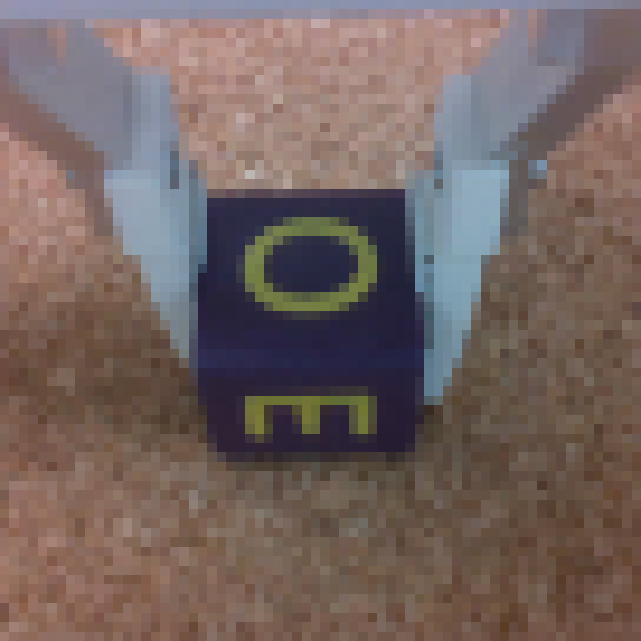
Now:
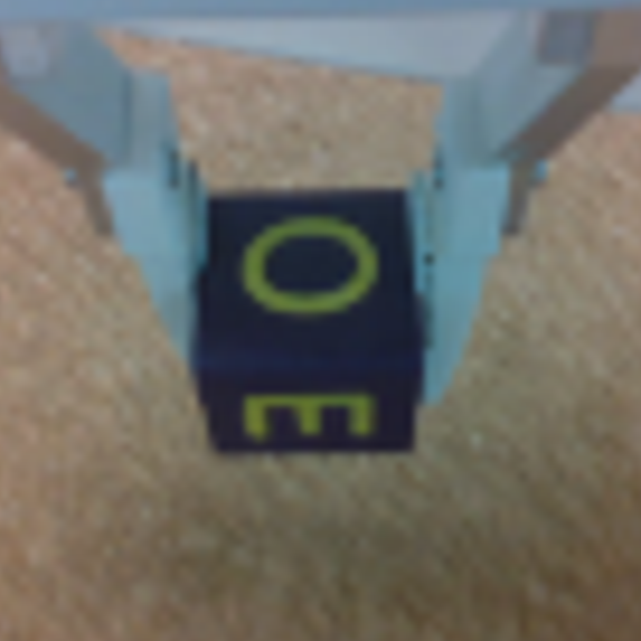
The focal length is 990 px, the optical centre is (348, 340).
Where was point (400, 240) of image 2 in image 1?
moved
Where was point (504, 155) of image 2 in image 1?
moved
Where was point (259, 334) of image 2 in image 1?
moved
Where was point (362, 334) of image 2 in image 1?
moved
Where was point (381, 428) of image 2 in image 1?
moved
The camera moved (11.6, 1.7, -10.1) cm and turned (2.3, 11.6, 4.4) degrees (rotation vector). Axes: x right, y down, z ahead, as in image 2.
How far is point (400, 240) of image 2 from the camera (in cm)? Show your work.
Match in image 1: it moved, so can't triangulate
Depth ~ 17.0 cm
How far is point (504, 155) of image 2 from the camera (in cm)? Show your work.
Match in image 1: it moved, so can't triangulate
Depth ~ 13.6 cm
